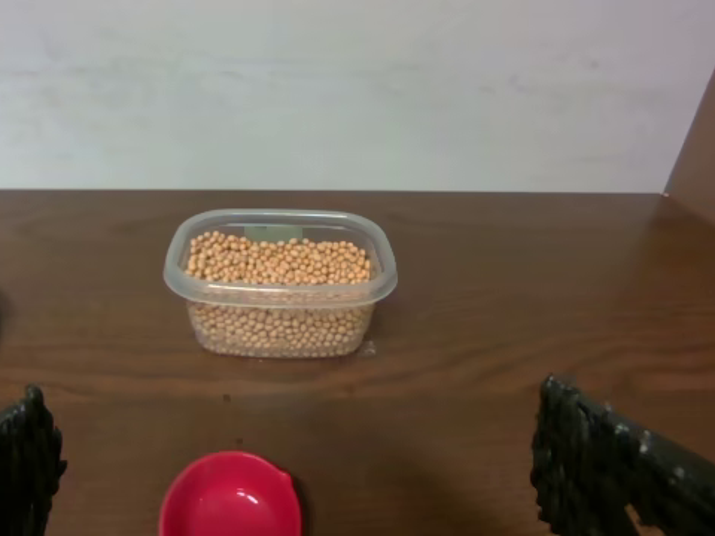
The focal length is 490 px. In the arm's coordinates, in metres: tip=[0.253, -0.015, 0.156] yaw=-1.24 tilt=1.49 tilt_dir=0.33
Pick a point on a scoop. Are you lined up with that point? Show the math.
Scoop: pixel (228, 498)
Going straight down, the gripper lands: below the image
Offset right in the image ≈ -0.028 m
Offset up in the image ≈ 0.086 m
Image right, in the arm's axes = (cos(yaw), sin(yaw)) = (cos(-1.24), sin(-1.24)) = (0.325, -0.946)
Image up, in the arm's axes = (-sin(yaw), cos(yaw)) = (0.946, 0.325)
Move = offset right · image right + offset up · image up = -0.028 · (0.325, -0.946) + 0.086 · (0.946, 0.325) = (0.072, 0.054) m
Target = tip + move = (0.253, -0.015) + (0.072, 0.054) = (0.325, 0.039) m
Distance to move = √(0.072² + 0.054²) = 0.090 m
Lined up (within 0.02 m)? 0.090 ≥ 0.02, so no
